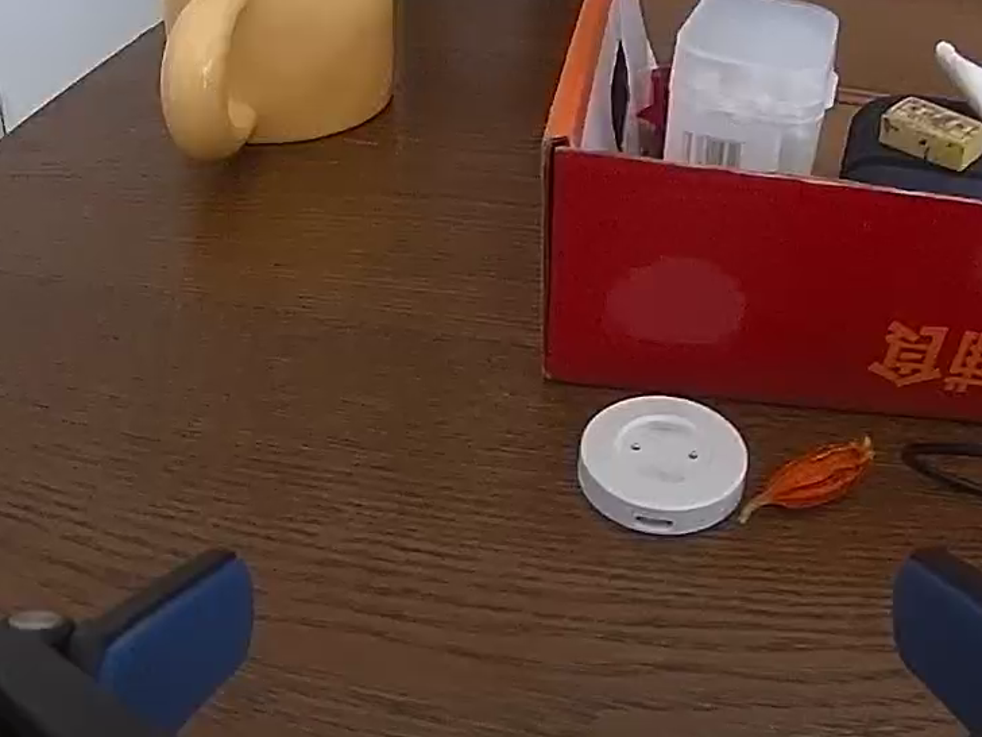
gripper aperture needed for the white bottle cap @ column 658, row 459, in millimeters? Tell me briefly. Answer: To fit around the white bottle cap @ column 658, row 459, the fingers should spread 40 mm.
